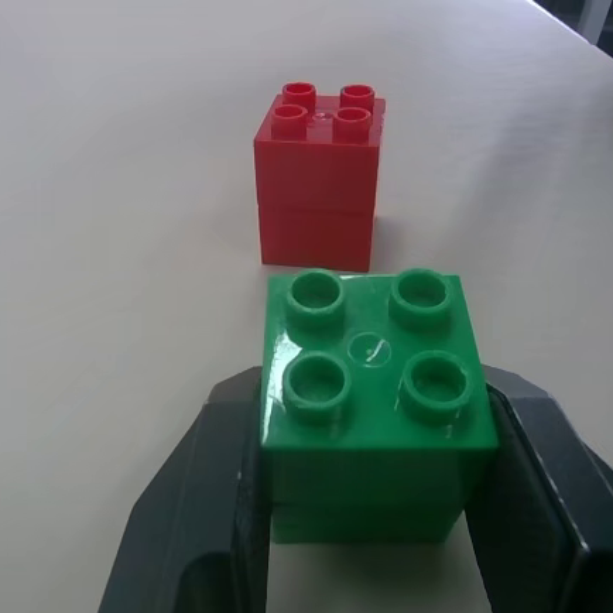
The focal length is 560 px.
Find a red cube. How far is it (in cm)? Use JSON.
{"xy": [318, 178], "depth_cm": 14.3}
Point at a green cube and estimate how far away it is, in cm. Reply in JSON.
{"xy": [373, 389], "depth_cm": 7.7}
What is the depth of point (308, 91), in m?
0.149
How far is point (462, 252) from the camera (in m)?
0.167
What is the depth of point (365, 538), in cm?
9.2
